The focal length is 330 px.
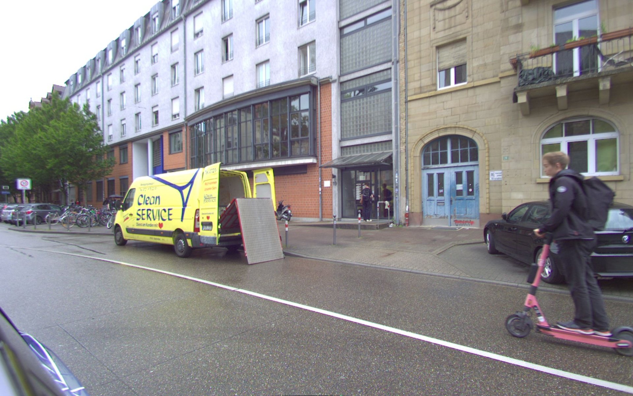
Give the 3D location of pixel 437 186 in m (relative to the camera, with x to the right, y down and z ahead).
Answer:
(5.27, -0.40, 13.80)

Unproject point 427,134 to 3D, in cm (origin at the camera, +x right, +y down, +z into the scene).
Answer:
(483, -251, 1370)

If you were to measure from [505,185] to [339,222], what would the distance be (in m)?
7.47

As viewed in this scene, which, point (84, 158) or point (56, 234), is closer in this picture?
point (56, 234)

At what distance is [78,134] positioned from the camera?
1190 inches

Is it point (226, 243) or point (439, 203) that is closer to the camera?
point (226, 243)

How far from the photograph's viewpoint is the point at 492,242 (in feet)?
27.3

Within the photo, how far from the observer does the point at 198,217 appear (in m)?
8.81

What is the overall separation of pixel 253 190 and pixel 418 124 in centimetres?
795

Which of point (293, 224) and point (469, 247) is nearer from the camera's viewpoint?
point (469, 247)

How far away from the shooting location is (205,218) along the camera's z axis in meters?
8.36

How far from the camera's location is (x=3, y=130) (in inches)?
1763

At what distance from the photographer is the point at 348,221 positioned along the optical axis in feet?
51.7

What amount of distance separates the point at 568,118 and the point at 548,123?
1.77 feet

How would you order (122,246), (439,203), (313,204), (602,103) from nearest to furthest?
(602,103), (122,246), (439,203), (313,204)

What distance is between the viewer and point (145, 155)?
112ft

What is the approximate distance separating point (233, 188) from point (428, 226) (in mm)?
8315

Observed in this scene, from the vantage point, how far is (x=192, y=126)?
24543mm

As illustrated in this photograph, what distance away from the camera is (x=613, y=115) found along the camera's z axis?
32.1 feet

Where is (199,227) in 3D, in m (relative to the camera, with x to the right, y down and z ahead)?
(-2.90, 0.78, 8.56)

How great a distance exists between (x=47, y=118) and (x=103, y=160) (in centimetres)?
889

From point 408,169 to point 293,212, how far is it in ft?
23.3

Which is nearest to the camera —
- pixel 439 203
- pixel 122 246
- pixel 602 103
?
pixel 602 103
